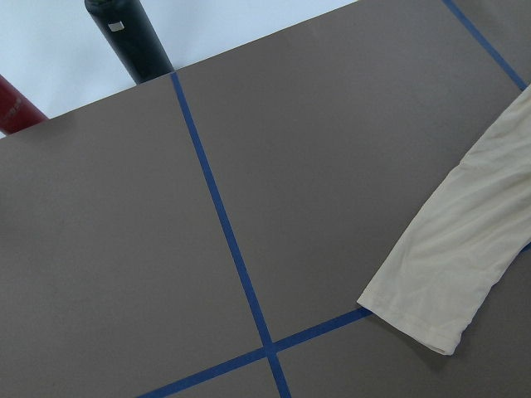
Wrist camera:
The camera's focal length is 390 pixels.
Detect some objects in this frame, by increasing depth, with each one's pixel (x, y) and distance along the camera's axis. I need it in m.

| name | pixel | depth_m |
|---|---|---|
| white cloth | [432, 283] | 0.394 |
| red cylinder | [17, 113] | 0.558 |

